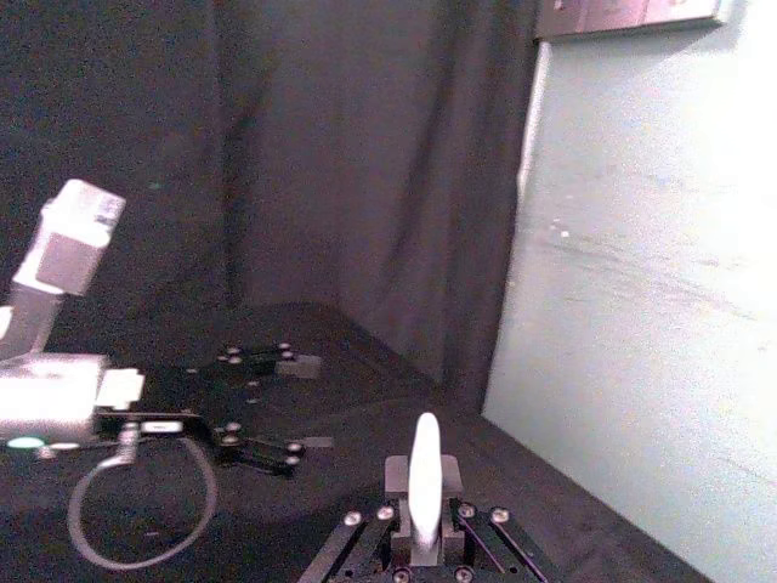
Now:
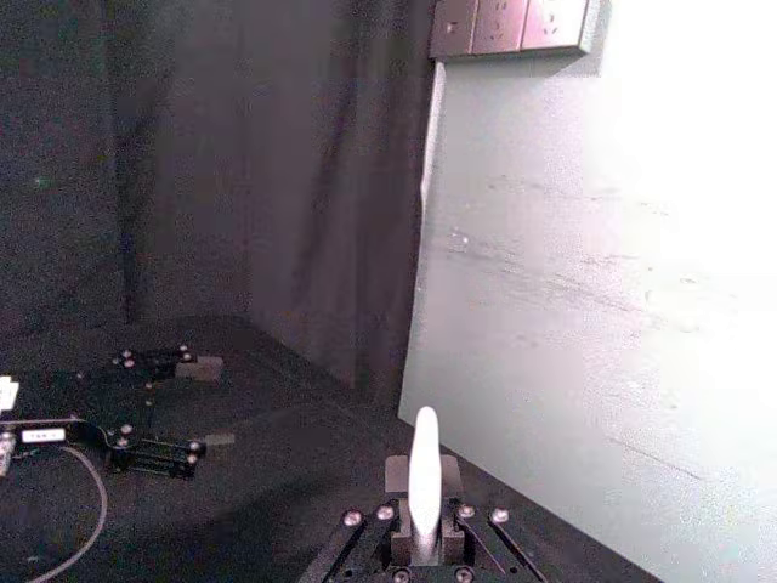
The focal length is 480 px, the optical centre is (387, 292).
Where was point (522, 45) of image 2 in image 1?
[644, 19]
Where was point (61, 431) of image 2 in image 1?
[178, 424]
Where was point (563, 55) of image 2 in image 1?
[694, 28]
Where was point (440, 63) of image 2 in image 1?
[545, 44]
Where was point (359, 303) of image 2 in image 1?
[449, 295]
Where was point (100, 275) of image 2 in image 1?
[206, 263]
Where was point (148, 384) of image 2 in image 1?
[252, 381]
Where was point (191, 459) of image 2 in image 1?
[291, 460]
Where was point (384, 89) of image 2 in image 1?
[483, 74]
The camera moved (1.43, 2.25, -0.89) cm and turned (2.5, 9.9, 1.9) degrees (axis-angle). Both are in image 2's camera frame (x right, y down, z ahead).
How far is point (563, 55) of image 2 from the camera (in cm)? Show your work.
In image 1: (694, 28)
Lens distortion: small
Without the rotation = (694, 28) rotated by (-2.5, -9.9, -1.9) degrees = (575, 68)
Shift in y = 68 − 55 = 13 px
Pixels from centre = 68 − 292 = -224 px
Depth = (focal length × move down − pixels from centre × move ahead) / shift = (480 × 2.25 − (-224) × (-0.89)) / 13 = (1080 − 199.36) / 13 = 880.64 / 13 = 67.7 cm
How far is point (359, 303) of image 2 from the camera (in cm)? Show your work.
In image 1: (449, 295)
Lens distortion: small
Without the rotation = (449, 295) rotated by (-2.5, -9.9, -1.9) degrees = (366, 315)
Shift in y = 315 − 303 = 12 px
Pixels from centre = 315 − 292 = 23 px
Depth = (focal length × move down − pixels from centre × move ahead) / shift = (480 × 2.25 − 23 × (-0.89)) / 12 = (1080 − (-20.47)) / 12 = 1100.47 / 12 = 91.7 cm
